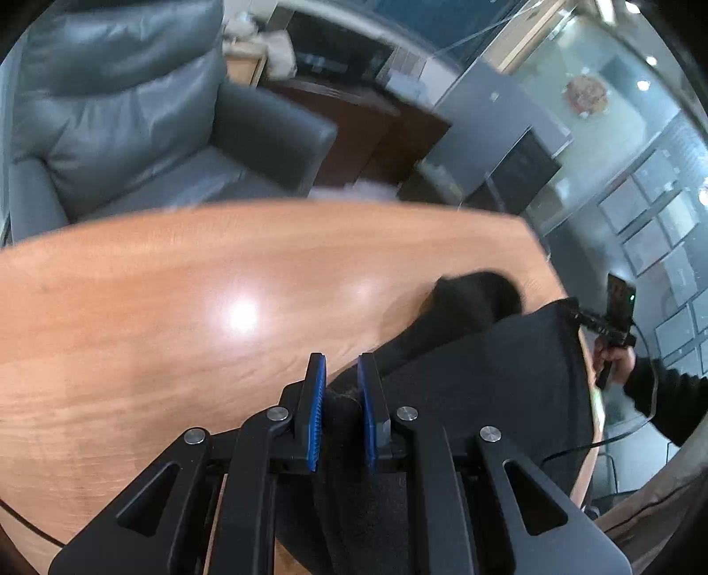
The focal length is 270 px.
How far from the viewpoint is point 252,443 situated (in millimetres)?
60

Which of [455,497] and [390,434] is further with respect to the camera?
[390,434]

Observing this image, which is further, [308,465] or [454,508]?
[308,465]

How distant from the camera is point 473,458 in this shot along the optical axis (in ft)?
0.197

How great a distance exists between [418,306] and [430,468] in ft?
0.787

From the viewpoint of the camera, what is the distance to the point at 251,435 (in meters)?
0.063

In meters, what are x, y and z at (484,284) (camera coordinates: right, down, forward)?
(0.173, -0.011, 0.313)

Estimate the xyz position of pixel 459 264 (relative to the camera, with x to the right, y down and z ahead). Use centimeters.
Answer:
(15.9, -4.0, 36.4)

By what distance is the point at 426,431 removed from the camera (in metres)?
0.066

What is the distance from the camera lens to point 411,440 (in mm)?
66

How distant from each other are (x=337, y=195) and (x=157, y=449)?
152.5 cm

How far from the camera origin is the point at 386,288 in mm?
277

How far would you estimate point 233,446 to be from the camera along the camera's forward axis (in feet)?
0.214

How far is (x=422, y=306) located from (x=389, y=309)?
0.045m

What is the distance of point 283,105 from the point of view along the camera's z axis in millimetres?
562

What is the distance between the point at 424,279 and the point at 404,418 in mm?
255

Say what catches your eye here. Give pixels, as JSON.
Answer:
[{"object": "grey leather armchair", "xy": [133, 124]}, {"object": "wooden table", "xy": [177, 310]}, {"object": "black fleece garment", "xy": [487, 376]}, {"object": "glass partition", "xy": [598, 111]}]
